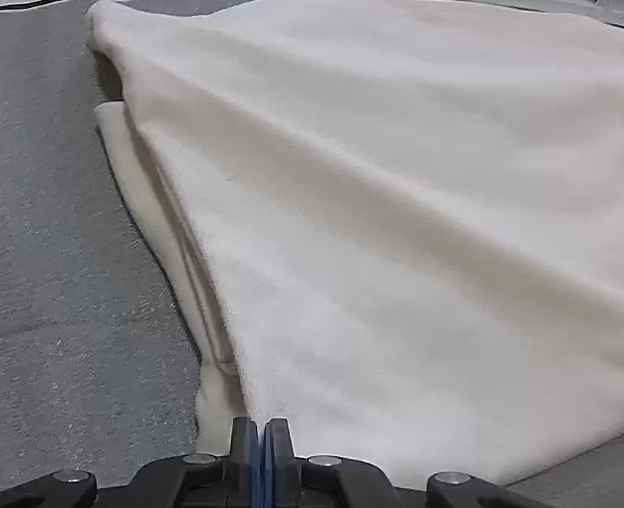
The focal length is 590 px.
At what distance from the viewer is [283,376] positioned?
200mm

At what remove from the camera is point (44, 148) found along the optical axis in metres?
0.259

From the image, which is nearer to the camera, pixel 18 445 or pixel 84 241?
pixel 18 445

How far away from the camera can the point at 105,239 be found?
0.803 feet

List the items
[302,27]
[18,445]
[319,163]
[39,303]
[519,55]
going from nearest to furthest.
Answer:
[18,445]
[39,303]
[319,163]
[302,27]
[519,55]

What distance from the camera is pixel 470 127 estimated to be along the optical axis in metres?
0.309

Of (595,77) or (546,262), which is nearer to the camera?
(546,262)

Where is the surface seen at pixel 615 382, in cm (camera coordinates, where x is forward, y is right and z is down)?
(25.8, 15.0, 6.0)

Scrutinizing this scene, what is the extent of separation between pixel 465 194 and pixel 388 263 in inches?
2.48

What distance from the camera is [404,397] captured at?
21.5cm

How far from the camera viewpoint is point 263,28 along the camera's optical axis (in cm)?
30.0

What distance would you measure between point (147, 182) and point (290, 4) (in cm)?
14.3

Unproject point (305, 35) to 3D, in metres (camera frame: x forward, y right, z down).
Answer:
(0.309, -0.002, -0.119)

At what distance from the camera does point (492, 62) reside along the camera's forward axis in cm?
35.2

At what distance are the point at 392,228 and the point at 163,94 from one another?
116mm

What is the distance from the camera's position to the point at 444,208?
25.9 centimetres

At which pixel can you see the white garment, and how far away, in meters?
(476, 203), 0.278 meters

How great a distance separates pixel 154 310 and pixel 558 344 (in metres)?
0.181
